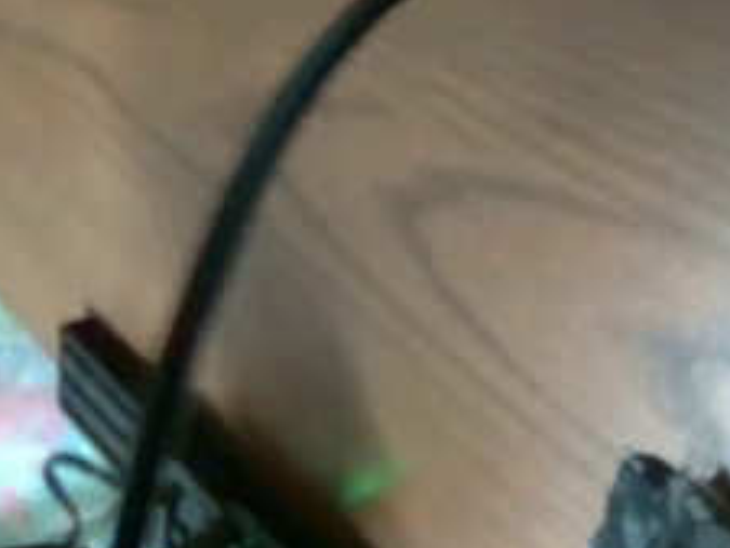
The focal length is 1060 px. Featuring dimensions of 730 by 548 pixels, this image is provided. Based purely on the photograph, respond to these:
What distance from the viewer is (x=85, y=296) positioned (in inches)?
24.46

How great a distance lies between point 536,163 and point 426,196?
0.170 feet

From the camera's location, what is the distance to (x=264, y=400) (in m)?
0.493

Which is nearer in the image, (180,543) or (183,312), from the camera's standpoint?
(180,543)

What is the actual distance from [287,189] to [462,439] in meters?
0.125

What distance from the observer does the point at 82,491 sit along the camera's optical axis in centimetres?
61.5

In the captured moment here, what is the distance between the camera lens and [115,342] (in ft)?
1.955

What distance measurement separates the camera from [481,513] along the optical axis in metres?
0.400

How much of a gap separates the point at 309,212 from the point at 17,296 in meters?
0.349

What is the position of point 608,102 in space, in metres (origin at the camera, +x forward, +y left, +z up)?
(0.317, -0.070, 0.051)

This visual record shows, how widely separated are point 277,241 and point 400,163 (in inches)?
3.56

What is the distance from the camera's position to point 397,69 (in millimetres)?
378

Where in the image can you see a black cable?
(244, 189)

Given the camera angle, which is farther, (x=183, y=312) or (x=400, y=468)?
(x=183, y=312)

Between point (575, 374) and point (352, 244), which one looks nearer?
point (575, 374)

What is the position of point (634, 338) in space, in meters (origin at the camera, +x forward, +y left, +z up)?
(0.331, -0.079, -0.019)

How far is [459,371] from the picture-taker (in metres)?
0.392

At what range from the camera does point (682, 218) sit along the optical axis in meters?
0.309
